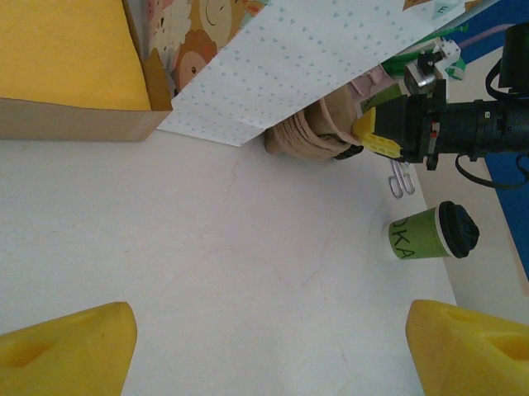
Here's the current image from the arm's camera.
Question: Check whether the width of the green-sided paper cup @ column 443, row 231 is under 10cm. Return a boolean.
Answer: true

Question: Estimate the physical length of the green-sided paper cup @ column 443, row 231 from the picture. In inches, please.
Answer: 5.1in

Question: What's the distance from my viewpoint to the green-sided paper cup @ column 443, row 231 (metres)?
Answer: 0.469m

